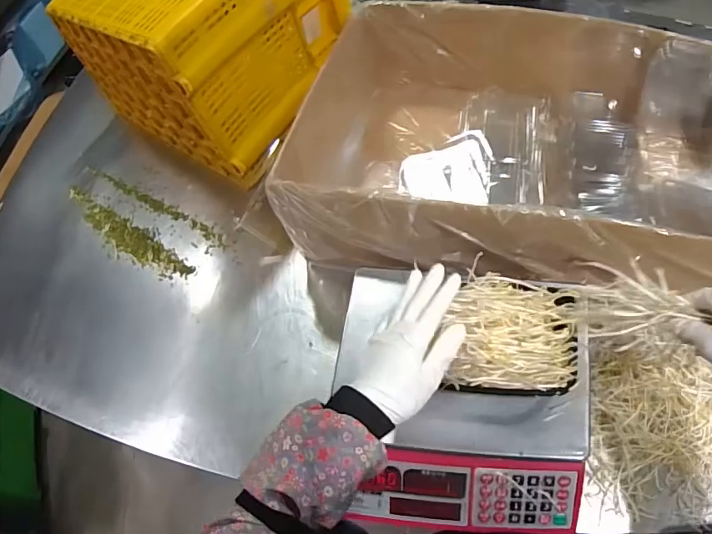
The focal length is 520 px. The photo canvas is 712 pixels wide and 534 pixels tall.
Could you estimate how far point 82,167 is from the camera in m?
1.050

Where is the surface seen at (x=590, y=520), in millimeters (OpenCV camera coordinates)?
(278, 327, 544)

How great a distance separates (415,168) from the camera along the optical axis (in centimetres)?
81.8

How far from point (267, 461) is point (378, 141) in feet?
2.060

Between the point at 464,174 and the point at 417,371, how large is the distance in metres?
0.415

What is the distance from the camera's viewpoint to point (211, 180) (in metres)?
0.956

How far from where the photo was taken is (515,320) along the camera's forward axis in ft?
1.639

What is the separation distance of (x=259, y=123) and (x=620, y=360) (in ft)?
2.175

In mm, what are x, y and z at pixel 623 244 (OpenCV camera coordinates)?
(297, -26, 521)

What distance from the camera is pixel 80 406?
0.790 metres

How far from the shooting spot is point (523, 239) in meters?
0.569

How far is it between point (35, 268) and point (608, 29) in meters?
1.196

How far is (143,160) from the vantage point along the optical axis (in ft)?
3.375

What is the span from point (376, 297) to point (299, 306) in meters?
0.182

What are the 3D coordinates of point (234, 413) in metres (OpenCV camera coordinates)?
(-0.186, 0.208, 0.721)

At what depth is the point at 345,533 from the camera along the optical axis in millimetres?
429

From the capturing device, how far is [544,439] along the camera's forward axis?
510 millimetres
